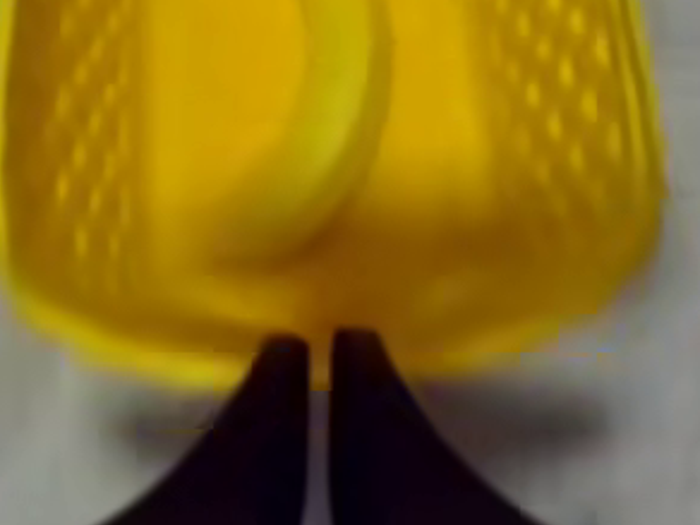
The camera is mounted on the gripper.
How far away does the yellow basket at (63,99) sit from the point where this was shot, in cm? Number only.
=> 26.5
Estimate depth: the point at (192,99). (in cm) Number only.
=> 33.8
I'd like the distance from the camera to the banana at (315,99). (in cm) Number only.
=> 33.7
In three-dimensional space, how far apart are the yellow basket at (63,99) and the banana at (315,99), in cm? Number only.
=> 10.3
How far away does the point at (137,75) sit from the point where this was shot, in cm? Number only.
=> 32.9
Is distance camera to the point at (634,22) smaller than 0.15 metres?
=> No
